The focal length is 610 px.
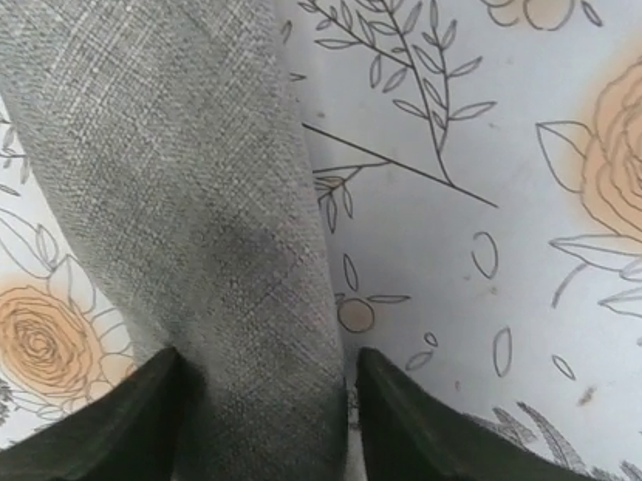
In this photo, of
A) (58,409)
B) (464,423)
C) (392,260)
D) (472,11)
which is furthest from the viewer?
(58,409)

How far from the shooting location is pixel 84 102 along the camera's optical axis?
0.383ft

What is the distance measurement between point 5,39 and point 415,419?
0.10m

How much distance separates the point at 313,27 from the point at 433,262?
2.22 inches

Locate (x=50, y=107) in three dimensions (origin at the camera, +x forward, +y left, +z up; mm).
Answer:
(118, 53, 26)

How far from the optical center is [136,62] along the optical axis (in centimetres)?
11.4

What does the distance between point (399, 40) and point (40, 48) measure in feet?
0.23

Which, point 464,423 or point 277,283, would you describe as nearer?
point 464,423

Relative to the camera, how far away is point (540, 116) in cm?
12.3

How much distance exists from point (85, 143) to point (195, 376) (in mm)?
55

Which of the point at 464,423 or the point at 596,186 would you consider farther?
the point at 596,186

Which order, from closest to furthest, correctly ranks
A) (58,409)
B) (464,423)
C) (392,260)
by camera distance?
(464,423) < (392,260) < (58,409)

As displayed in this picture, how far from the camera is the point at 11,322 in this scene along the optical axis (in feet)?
0.58

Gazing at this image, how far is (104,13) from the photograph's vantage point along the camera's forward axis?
11.2 centimetres

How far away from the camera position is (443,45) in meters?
0.12

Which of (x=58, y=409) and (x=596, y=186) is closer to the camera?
(x=596, y=186)

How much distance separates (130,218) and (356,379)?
7.0 centimetres

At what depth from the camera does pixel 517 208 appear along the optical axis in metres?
0.13

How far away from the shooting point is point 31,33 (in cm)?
11.3

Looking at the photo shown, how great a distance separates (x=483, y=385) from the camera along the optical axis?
14.7cm

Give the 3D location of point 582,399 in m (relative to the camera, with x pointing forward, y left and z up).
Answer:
(0.142, -0.060, -0.037)

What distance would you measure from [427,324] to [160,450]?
0.221ft

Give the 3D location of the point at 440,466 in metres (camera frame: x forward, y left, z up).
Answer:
(0.077, -0.015, -0.029)
